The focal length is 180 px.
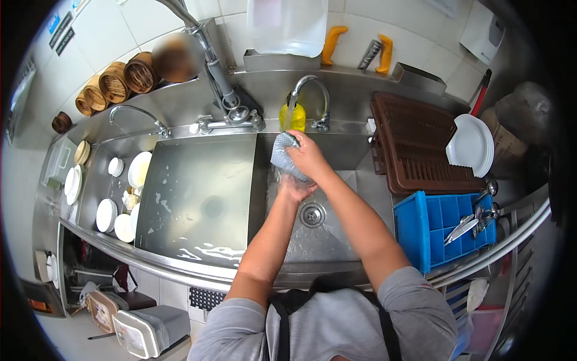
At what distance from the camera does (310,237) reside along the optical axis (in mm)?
763

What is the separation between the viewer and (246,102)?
51.9 centimetres

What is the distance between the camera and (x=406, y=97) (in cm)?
43.8

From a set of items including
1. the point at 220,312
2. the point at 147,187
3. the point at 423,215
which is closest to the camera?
the point at 220,312

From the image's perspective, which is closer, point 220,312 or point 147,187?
point 220,312

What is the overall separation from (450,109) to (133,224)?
4.545ft

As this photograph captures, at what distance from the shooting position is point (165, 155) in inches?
25.64

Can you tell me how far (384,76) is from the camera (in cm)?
44.2

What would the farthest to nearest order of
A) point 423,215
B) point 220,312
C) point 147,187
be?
point 147,187 → point 423,215 → point 220,312

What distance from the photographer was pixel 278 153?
0.371m

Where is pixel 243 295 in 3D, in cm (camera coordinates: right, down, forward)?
(-6.6, 19.6, 26.2)

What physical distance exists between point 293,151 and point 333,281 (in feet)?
0.824

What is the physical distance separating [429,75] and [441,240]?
501mm

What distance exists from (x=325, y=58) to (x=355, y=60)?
9.2 centimetres

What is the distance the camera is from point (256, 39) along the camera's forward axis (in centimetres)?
31.9

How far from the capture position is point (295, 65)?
42.1cm

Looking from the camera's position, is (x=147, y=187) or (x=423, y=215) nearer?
(x=423, y=215)

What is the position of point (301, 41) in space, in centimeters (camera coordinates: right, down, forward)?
(4.2, -30.1, 32.0)

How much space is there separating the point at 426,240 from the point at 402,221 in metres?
0.133

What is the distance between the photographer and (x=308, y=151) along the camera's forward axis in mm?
346

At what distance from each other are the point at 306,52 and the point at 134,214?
0.908 meters

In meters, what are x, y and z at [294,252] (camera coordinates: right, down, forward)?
(0.053, 0.313, 0.742)
